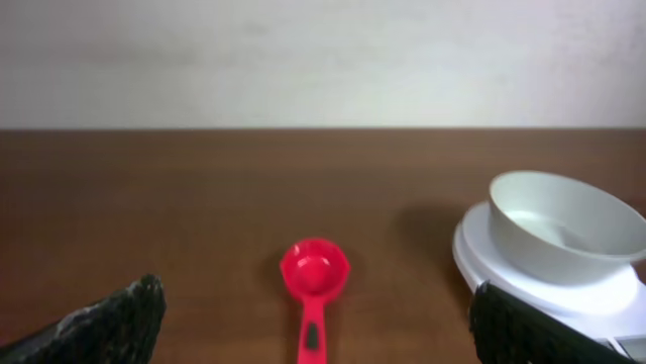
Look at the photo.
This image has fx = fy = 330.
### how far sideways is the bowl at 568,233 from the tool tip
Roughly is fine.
24 cm to the right

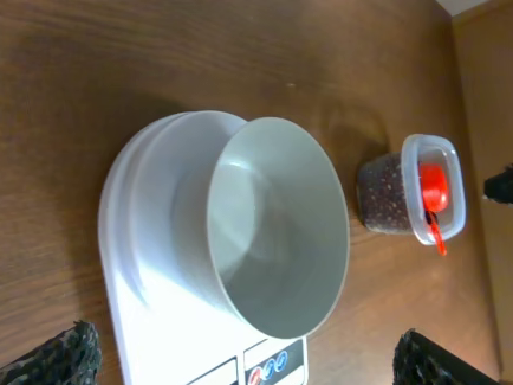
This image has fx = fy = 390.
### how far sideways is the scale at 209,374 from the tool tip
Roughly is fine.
3 cm to the left

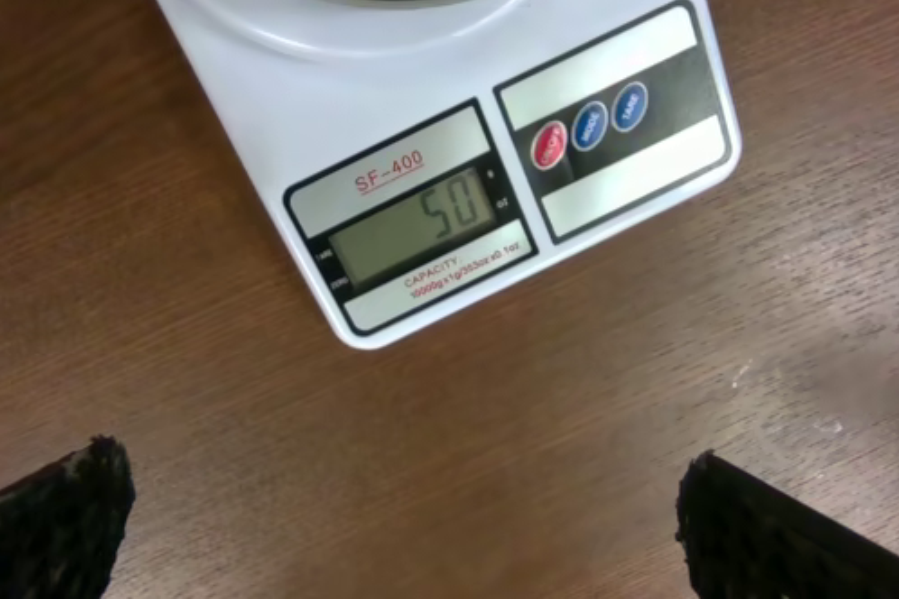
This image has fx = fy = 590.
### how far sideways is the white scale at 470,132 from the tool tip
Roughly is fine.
2 cm to the right

